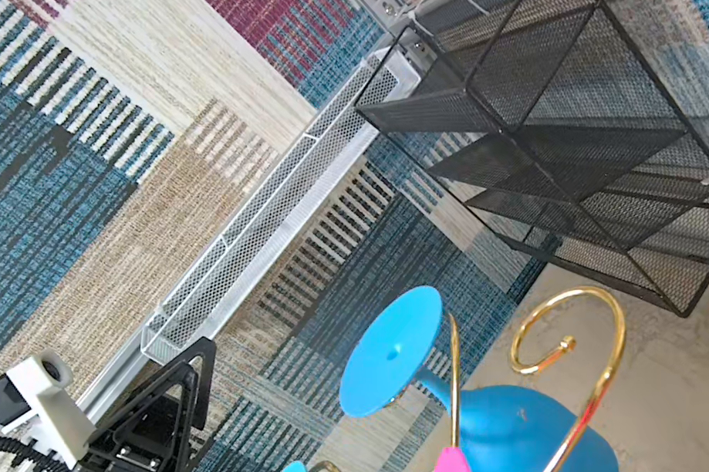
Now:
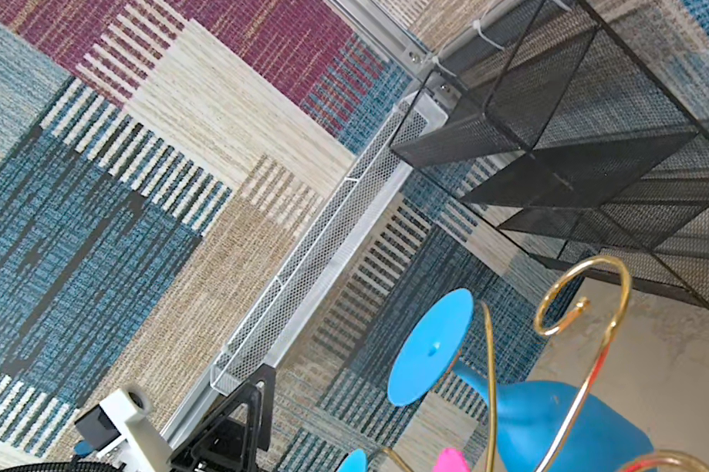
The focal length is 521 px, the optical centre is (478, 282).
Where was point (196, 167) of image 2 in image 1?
[133, 105]
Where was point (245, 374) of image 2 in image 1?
[181, 342]
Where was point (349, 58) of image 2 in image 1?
[316, 0]
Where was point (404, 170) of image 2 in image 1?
[369, 132]
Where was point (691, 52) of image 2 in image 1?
[688, 44]
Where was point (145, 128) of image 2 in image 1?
[73, 54]
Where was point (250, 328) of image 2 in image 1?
[189, 289]
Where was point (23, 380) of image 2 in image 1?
out of view
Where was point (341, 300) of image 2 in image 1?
[292, 265]
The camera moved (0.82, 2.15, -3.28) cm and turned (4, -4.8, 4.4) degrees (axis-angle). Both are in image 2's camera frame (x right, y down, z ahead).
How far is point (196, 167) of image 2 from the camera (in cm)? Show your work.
Same point in image 1: (133, 105)
Lens distortion: small, but non-square pixels can throw off triangulation
Estimated depth ≈ 69.2 cm
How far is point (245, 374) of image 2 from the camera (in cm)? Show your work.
Same point in image 1: (181, 342)
Lens distortion: small
With the camera's turn undone = (181, 342) rotated by (-4, 4.8, -4.4) degrees = (240, 396)
Shift in y = 396 - 374 = 22 px
Pixels from centre = 396 - 282 = 114 px
Depth = (focal length × move down - pixels from centre × move ahead) / shift = (521 × 2.15 - 114 × (-3.28)) / 22 = (1120.15 - (-373.92)) / 22 = 1494.07 / 22 = 67.9 cm
